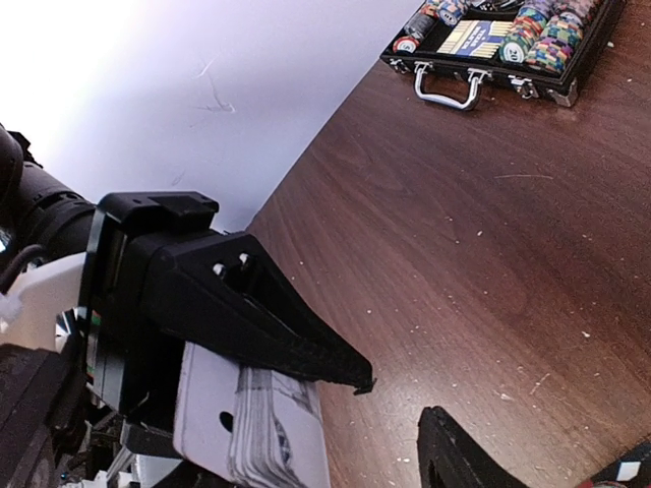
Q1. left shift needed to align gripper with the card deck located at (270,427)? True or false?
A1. true

